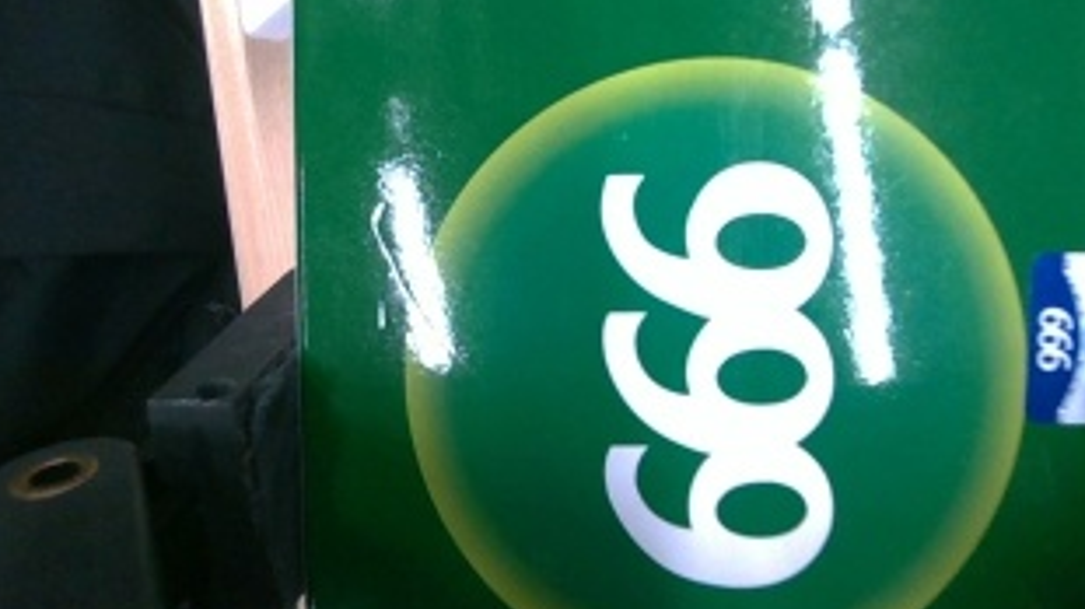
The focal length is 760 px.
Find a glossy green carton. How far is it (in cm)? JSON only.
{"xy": [712, 110], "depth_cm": 6.7}
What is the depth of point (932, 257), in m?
0.068
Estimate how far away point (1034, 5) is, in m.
0.068
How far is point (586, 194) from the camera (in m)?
0.068
